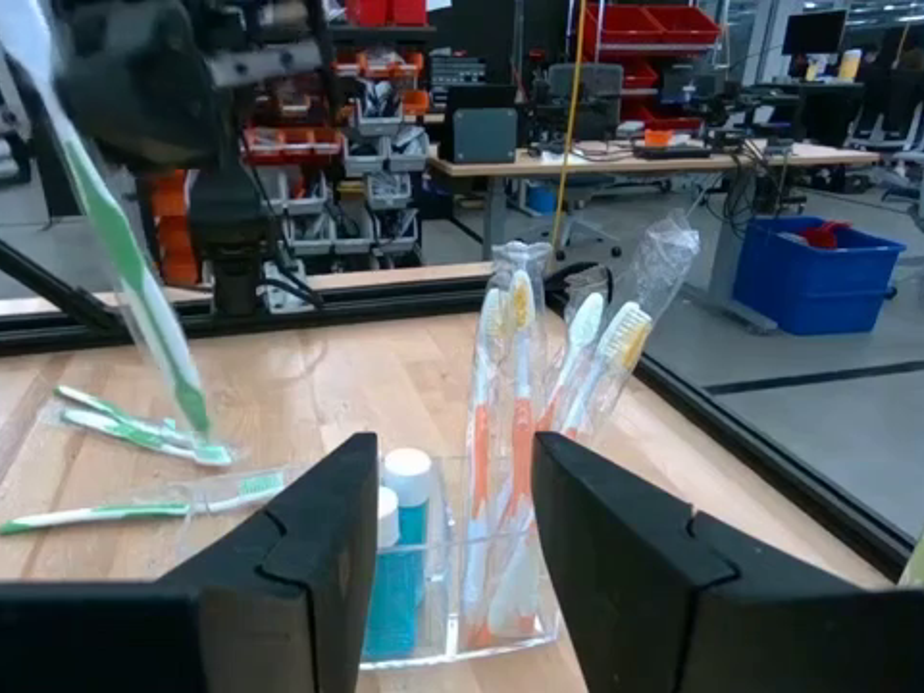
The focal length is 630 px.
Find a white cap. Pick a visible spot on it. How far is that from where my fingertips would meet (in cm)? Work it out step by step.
Where the fingertips would meet: at (456, 455), depth ≈ 10.9 cm
White cap: at (405, 462), depth ≈ 30.5 cm
Forward = object depth - fingertip depth = 30.5 - 10.9 = 19.6 cm
Right of the fingertips ≈ -0.6 cm
Down from the fingertips ≈ 3.7 cm
Straight-line distance = √(forward² + right² + down²) = √(19.6² + (-0.6)² + 3.7²) = 20.0 cm
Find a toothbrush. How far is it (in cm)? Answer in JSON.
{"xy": [624, 339], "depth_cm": 29.3}
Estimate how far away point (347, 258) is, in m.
2.435
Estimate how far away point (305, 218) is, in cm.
237.0
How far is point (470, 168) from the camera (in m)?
2.269
